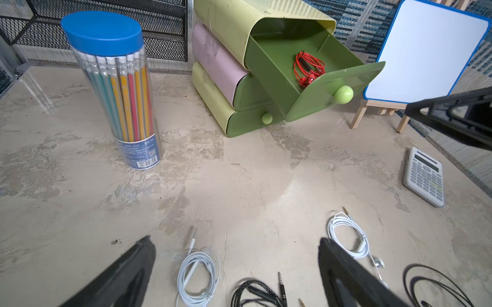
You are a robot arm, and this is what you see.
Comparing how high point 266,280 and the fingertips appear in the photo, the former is lower.
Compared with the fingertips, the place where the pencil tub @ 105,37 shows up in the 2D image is higher.
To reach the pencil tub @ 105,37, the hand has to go left.
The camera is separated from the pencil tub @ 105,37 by 15.8 cm.
